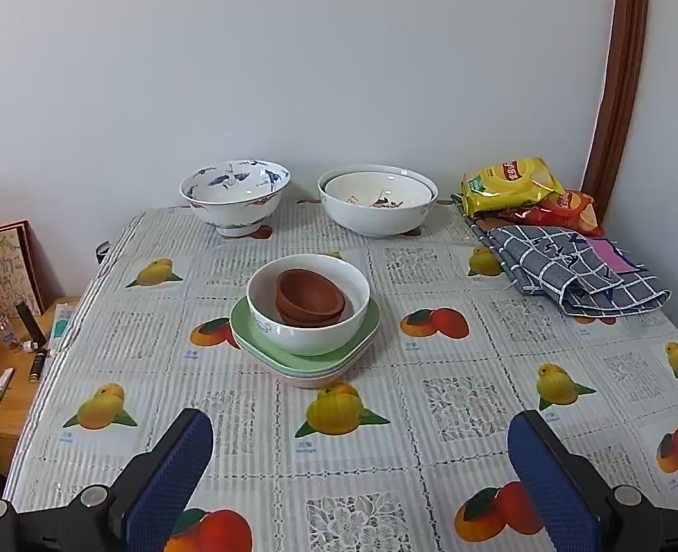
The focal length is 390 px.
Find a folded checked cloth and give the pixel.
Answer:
(572,271)

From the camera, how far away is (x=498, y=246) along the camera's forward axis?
1.867 ft

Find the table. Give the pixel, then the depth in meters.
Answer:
(360,539), 0.254 meters

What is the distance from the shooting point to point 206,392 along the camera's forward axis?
371mm

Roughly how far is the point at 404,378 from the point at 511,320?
0.18m

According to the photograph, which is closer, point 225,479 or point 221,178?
point 225,479

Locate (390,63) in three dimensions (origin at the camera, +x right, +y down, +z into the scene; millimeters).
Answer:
(87, -383, 632)

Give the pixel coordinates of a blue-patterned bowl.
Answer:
[234, 197]

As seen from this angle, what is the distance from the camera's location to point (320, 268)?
44.0 cm

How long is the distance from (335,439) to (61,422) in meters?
0.29

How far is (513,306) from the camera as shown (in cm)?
49.0

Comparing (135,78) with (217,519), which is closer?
(217,519)

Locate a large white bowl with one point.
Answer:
(377, 202)

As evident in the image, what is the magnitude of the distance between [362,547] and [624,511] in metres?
0.25

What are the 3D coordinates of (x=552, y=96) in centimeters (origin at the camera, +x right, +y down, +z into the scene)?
(43.5, -38.5, 67.5)

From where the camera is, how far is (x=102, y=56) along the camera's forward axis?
54.6 cm

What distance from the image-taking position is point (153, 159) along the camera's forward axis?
67.0 cm

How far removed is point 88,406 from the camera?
1.115 feet

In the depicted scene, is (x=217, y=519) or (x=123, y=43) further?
(x=123, y=43)

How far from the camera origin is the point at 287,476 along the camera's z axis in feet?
0.98

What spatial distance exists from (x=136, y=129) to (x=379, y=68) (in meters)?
0.46
